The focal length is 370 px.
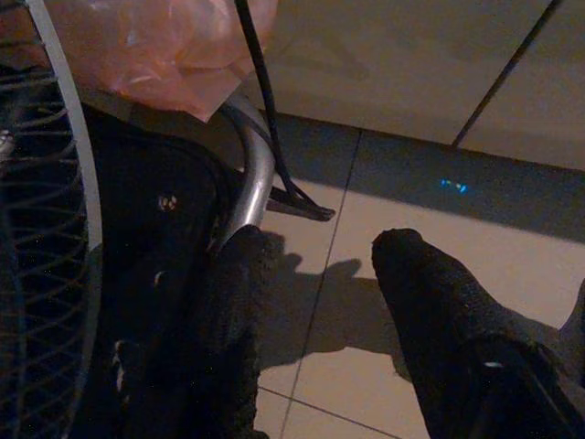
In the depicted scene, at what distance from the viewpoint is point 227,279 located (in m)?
0.074

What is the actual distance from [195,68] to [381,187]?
484mm

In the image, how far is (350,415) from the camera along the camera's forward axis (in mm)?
608

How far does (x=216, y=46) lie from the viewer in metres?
0.215

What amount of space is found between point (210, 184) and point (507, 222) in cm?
52.2

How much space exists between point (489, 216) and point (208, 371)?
65.0cm

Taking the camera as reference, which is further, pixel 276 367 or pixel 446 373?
pixel 276 367

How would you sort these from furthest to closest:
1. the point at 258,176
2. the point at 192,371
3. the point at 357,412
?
the point at 357,412, the point at 258,176, the point at 192,371

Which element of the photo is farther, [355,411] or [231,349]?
[355,411]

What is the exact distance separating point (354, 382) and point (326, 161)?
38.1 cm

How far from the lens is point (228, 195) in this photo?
295 millimetres

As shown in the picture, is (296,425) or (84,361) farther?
(296,425)

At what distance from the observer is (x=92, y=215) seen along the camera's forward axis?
0.590 ft

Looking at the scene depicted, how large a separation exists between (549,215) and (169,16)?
2.103 ft

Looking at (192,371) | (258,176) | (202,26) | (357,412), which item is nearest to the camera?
(192,371)

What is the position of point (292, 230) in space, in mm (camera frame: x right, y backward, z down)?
(-4, -674, 17)

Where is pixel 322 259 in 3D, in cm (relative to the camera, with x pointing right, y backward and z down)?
(4.7, -64.9, 6.7)

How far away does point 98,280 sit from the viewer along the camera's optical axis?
0.633ft

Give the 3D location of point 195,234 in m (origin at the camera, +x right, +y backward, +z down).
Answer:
(-0.076, -0.287, 0.011)

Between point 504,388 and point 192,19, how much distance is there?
209 millimetres

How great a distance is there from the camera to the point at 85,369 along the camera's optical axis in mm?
205

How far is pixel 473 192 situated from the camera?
629 mm

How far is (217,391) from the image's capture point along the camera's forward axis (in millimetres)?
60
